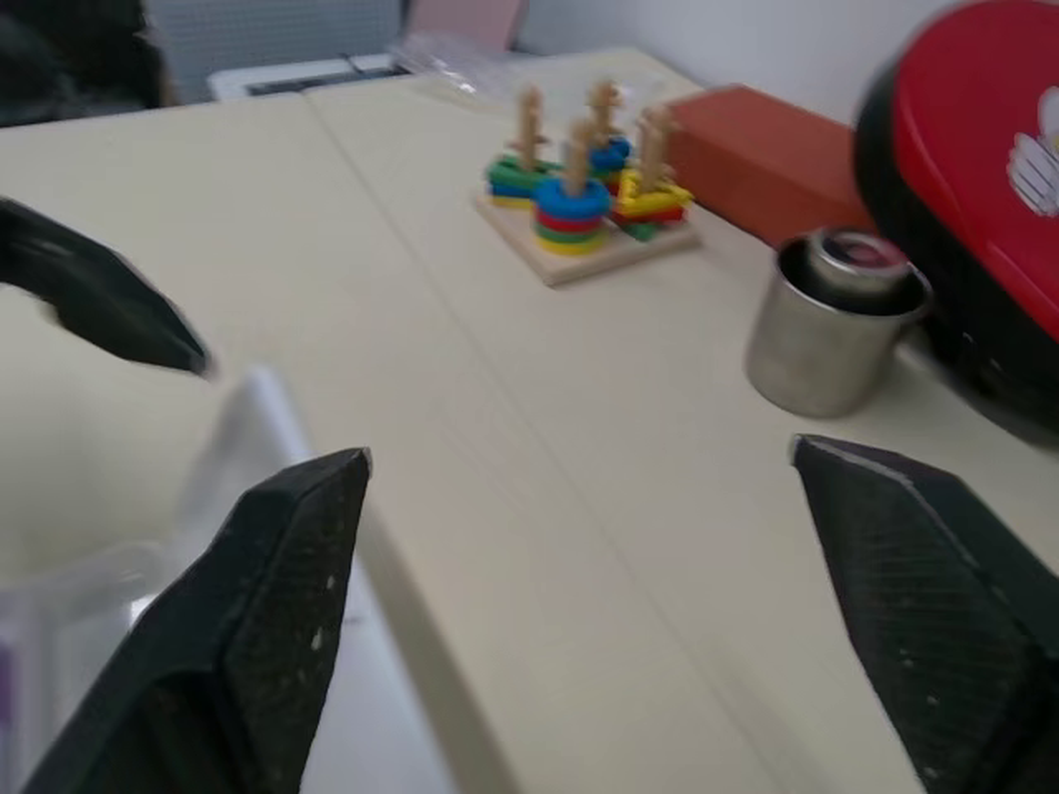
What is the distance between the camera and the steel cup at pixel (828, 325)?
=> Roughly 31.9 centimetres from the viewpoint.
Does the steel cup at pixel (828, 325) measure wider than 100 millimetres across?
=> No
